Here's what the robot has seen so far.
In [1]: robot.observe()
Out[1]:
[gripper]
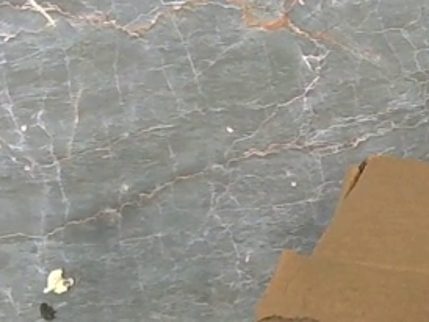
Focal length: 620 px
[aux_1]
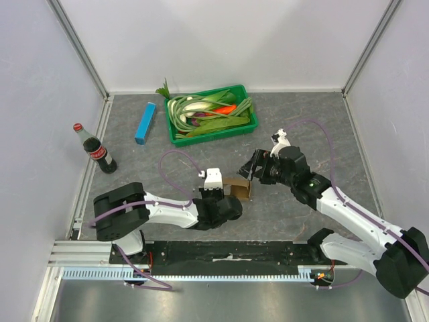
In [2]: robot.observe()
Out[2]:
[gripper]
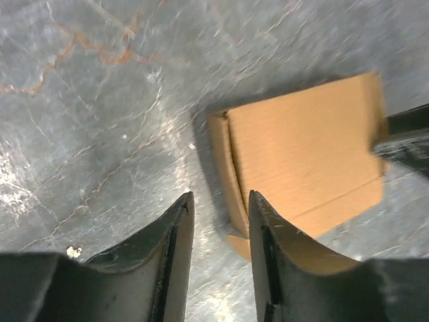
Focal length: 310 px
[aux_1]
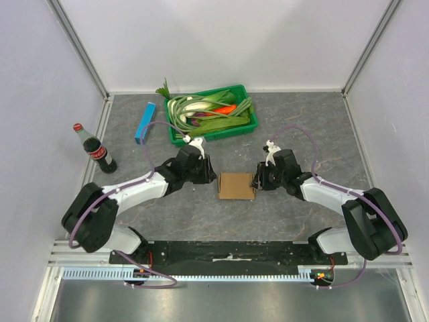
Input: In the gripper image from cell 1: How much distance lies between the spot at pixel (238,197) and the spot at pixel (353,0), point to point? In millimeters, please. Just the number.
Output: 88
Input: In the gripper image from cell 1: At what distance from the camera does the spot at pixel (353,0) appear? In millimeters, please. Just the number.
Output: 229
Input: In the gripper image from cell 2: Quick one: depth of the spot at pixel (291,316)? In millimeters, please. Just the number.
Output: 61
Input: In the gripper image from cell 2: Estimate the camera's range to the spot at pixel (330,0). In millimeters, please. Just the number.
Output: 228
